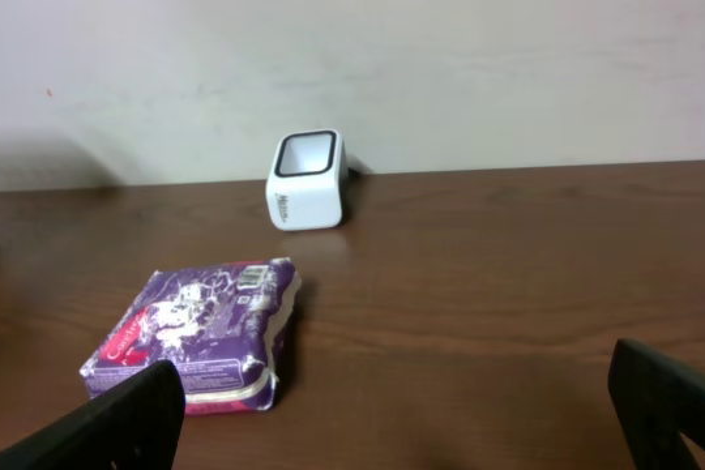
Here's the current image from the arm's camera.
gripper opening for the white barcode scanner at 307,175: 0.089 metres
